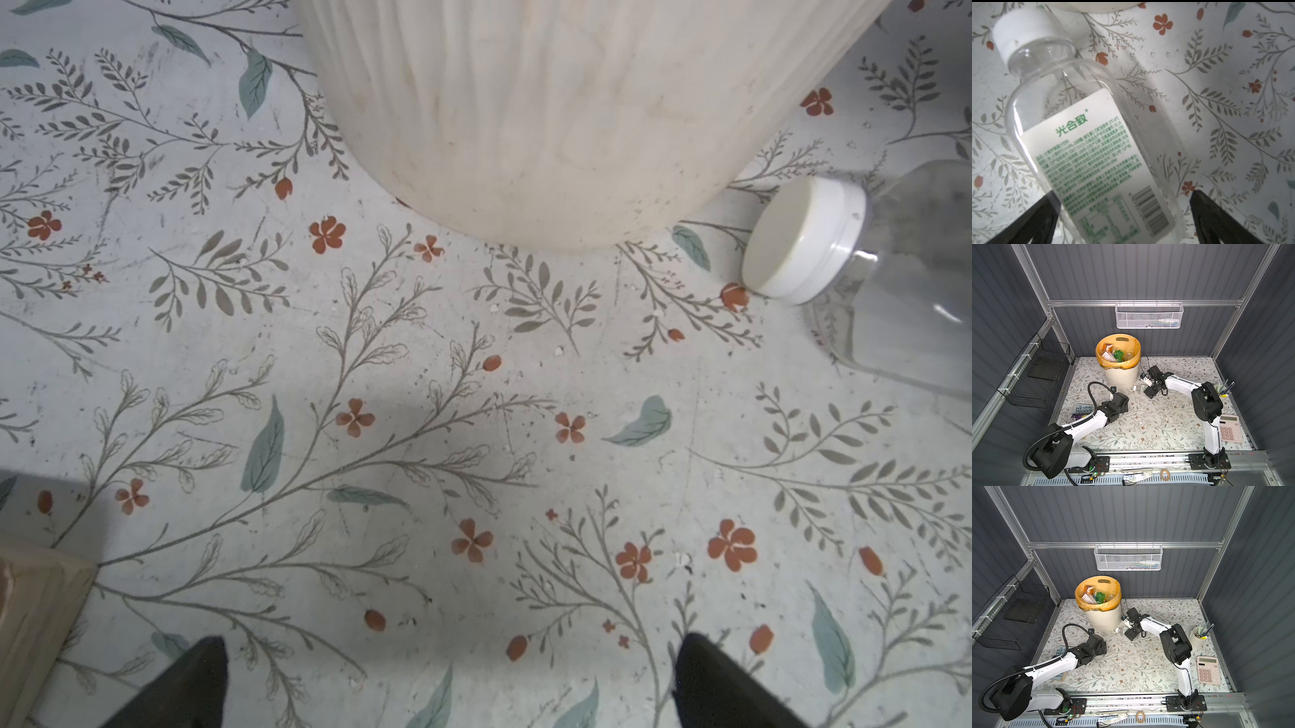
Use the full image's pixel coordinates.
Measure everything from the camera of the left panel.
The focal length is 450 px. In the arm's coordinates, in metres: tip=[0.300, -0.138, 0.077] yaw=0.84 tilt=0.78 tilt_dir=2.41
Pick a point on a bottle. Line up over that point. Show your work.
Bottle: at (954, 280)
Going straight down, the gripper lands at: (447, 618)
Error right in the image ~ 0.159 m
Error up in the image ~ 0.095 m
Image right, in the arm's axes = (cos(yaw), sin(yaw)) = (cos(0.84), sin(0.84)) = (0.667, 0.745)
Image up, in the arm's axes = (-sin(yaw), cos(yaw)) = (-0.745, 0.667)
Move = error right * image right + error up * image up = 0.159 * (0.667, 0.745) + 0.095 * (-0.745, 0.667) = (0.035, 0.182) m
New position = tip + move = (0.300, -0.138) + (0.035, 0.182) = (0.335, 0.044) m
Length of the move = sqrt(0.035**2 + 0.182**2) = 0.185 m
Lined up before the move (within 0.02 m)? 0.185 >= 0.02, so no
